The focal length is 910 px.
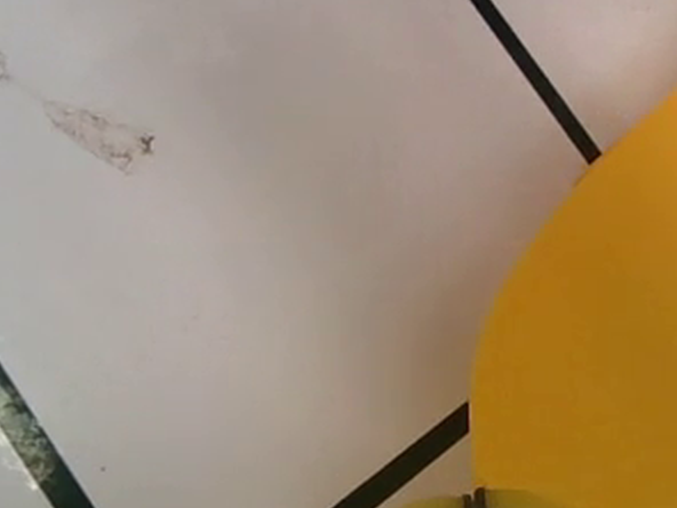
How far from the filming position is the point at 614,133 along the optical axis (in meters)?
0.160

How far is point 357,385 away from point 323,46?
0.184 ft

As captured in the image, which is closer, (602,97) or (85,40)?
(85,40)

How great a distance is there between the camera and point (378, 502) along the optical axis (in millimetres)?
131

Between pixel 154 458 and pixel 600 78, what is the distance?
10.1cm

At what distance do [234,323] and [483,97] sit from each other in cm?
5.9

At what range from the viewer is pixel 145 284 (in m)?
0.132

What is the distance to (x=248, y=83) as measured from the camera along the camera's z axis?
145 millimetres

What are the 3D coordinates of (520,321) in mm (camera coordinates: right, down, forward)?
(28, 10, 137)

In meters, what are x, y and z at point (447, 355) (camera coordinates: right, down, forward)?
(0.017, 0.016, 0.140)

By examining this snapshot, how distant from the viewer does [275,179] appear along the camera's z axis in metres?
0.141

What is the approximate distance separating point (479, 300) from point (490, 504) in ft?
0.196

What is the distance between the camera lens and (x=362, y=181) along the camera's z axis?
0.145 meters

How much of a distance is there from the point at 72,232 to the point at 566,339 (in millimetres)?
74

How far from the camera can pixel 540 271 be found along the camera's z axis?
0.140 meters

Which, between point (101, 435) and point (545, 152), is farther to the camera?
point (545, 152)

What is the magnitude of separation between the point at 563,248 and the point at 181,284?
0.194 feet

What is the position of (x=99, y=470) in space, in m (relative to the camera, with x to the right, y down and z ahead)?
(-0.031, 0.028, 0.124)

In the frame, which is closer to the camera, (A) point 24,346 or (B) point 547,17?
(A) point 24,346

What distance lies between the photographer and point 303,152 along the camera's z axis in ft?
0.472

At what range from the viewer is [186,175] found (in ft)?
0.453
